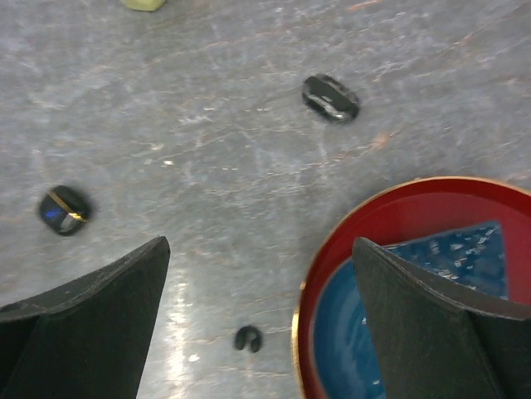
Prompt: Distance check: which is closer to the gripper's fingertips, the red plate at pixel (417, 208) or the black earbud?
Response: the black earbud

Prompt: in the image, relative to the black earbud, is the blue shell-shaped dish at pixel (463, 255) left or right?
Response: right

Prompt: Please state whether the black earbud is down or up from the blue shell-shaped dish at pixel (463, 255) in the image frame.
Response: down

